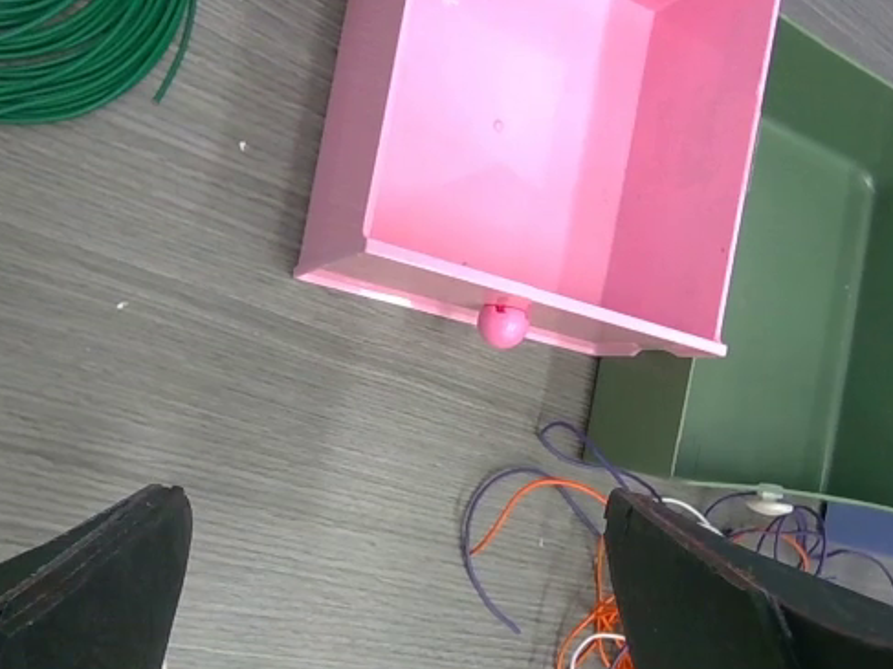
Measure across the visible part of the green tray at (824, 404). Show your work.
Physical size ≈ 21.2 cm
Edge pixels: (758, 483), (829, 49)
Apparent size = √((829 - 758)² + (483 - 49)²) = 440 px
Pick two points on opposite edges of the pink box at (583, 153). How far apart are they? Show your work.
Physical size ≈ 16.0 cm
Edge pixels: (329, 113), (746, 179)
Apparent size = √((746 - 329)² + (179 - 113)²) = 422 px
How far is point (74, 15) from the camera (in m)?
0.228
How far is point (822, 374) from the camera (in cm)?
40.8
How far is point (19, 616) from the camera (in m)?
0.085
